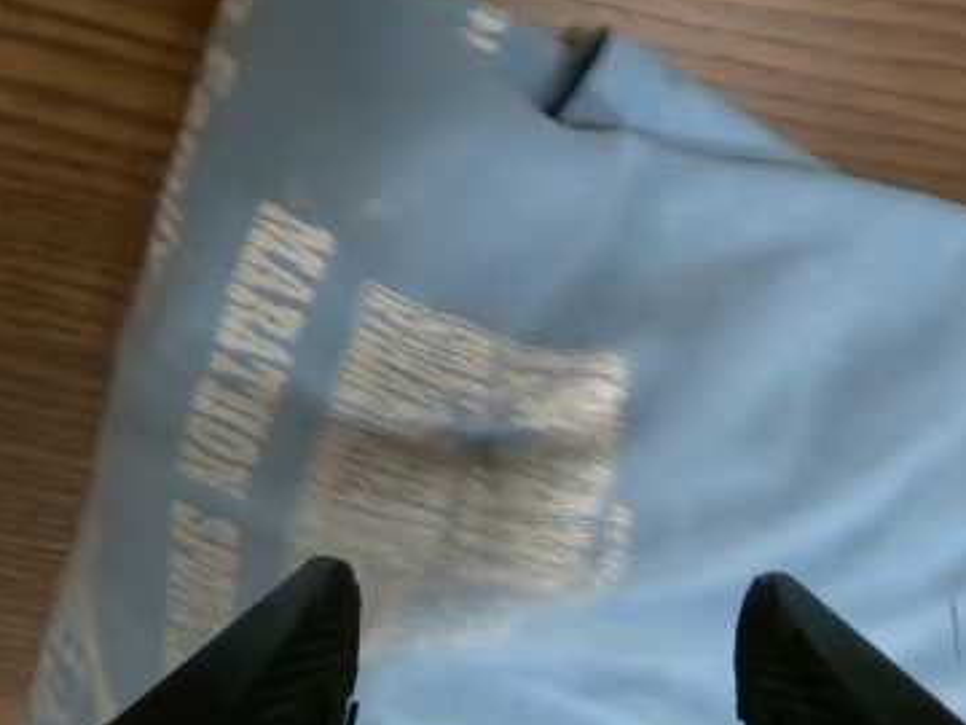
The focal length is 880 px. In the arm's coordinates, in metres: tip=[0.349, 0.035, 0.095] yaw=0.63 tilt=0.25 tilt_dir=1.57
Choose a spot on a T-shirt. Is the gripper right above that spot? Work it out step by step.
T-shirt: at (567, 361)
Where the gripper would land: (483, 338)
Gap right in the image ≈ 0.019 m
Gap up in the image ≈ -0.006 m
Image right, in the arm's axes = (cos(yaw), sin(yaw)) = (cos(0.63), sin(0.63)) = (0.808, 0.589)
Image up, in the arm's axes = (-sin(yaw), cos(yaw)) = (-0.589, 0.808)
Move = gap right · image right + gap up · image up = 0.019 · (0.808, 0.589) + (-0.006) · (-0.589, 0.808) = (0.019, 0.006) m
Target = tip + move = (0.349, 0.035) + (0.019, 0.006) = (0.368, 0.041) m
Distance to move = √(0.019² + 0.006²) = 0.01992 m
Lined up (within 0.02 m)? 0.01992 < 0.02, so yes
